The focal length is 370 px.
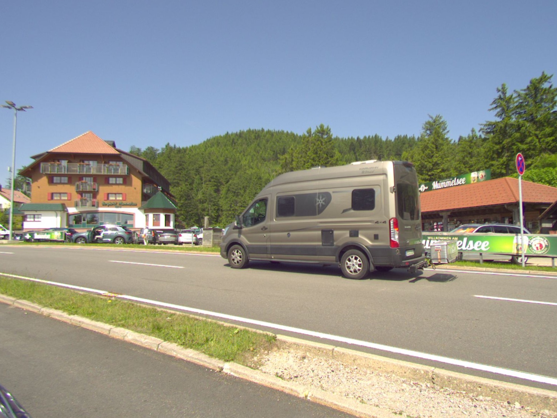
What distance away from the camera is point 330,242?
29.0ft

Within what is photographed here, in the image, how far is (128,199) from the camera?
69985 millimetres

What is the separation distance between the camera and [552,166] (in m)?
38.7

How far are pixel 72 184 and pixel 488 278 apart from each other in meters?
73.7

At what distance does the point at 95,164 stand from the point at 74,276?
71.6 meters

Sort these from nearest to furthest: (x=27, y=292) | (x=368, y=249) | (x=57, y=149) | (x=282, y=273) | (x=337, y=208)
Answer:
(x=27, y=292), (x=368, y=249), (x=337, y=208), (x=282, y=273), (x=57, y=149)

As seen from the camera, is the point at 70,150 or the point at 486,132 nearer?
the point at 486,132

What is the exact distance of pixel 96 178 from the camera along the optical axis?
6954 centimetres

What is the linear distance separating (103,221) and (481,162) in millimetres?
74135

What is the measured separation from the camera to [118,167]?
6857 centimetres

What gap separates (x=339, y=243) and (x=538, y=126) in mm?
65023

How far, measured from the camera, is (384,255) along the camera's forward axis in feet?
26.4

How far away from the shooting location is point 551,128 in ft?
172

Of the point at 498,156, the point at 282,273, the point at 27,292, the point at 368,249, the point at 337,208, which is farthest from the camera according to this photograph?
the point at 498,156

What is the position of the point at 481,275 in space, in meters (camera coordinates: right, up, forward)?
(5.00, -1.60, 8.89)

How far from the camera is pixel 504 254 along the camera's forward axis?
10299 millimetres

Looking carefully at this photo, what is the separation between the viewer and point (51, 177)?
2701 inches

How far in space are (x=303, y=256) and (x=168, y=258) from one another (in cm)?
723

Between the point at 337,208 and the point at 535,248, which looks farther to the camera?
the point at 535,248

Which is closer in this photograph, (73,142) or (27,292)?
(27,292)

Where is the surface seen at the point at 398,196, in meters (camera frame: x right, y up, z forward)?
(2.61, 0.27, 7.95)

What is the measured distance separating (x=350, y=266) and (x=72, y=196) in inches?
2818

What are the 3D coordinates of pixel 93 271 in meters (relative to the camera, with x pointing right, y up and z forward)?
(-5.30, -1.75, 11.03)
